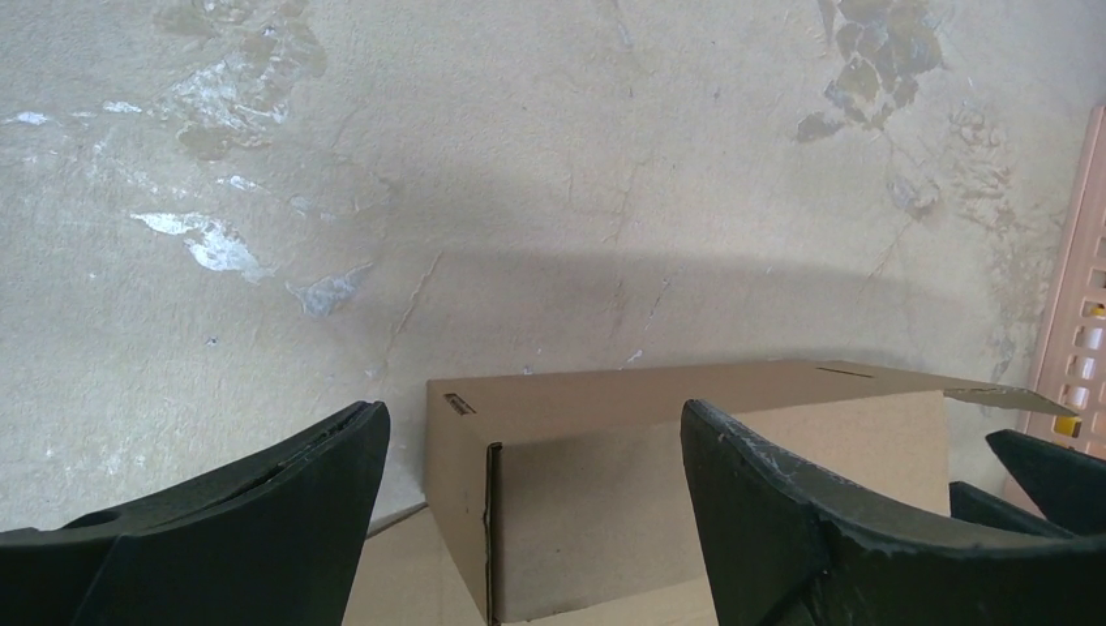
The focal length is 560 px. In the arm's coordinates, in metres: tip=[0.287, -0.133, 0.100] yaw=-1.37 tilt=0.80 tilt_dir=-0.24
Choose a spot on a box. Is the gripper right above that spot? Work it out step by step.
Box: pixel (558, 498)
Going straight down, the gripper lands at: (453, 354)
Offset right in the image ≈ 0.006 m
Offset up in the image ≈ -0.023 m
Image right, in the arm's axes = (cos(yaw), sin(yaw)) = (cos(-1.37), sin(-1.37)) = (0.199, -0.980)
Image up, in the arm's axes = (-sin(yaw), cos(yaw)) = (0.980, 0.199)
Move = offset right × image right + offset up × image up = 0.006 × (0.199, -0.980) + (-0.023) × (0.980, 0.199) = (-0.021, -0.010) m
New position = tip + move = (0.287, -0.133) + (-0.021, -0.010) = (0.266, -0.143) m
Length of the move = √((-0.021)² + (-0.010)²) = 0.023 m
Lined up (within 0.02 m)? 0.023 ≥ 0.02, so no
